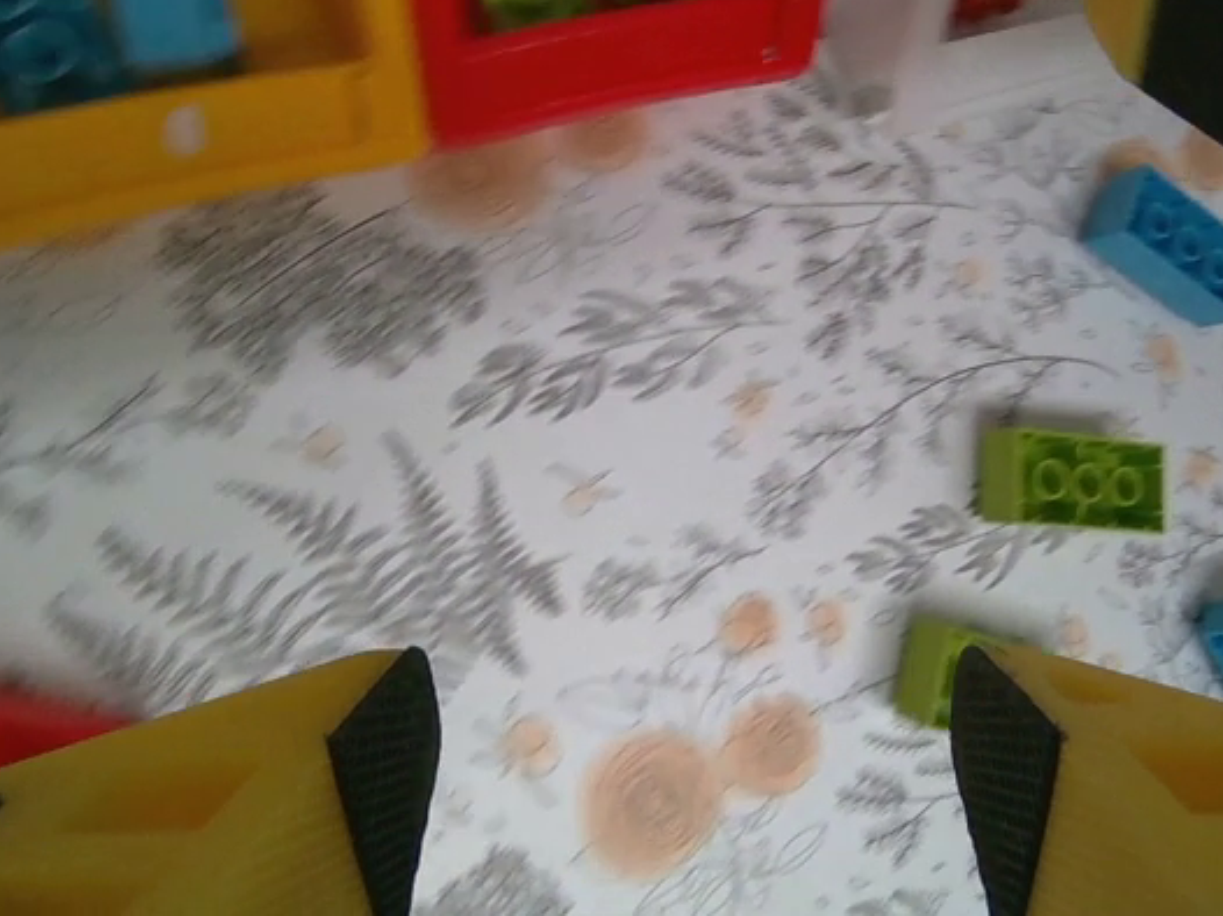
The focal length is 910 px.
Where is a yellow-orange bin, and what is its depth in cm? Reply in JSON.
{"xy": [322, 101], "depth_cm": 21.9}
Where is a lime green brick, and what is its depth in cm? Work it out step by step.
Pixel: (1066, 480)
Endpoints: (1070, 527), (1077, 434)
Span in pixels = √((1077 − 1070)² + (527 − 434)²) = 93 px
Real span ≈ 3.2 cm
Distance from the camera = focal length × real span / span in pixels = 910 × 3.2 / 93 = 31.3 cm
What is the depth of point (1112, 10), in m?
0.18
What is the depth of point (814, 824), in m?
0.28
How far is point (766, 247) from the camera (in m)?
0.30
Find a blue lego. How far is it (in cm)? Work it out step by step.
Pixel: (1147, 229)
Endpoints: (1144, 289), (1205, 209)
Span in pixels = √((1205 − 1144)² + (289 − 209)²) = 101 px
Real span ≈ 3.7 cm
Distance from the camera = focal length × real span / span in pixels = 910 × 3.7 / 101 = 33.3 cm
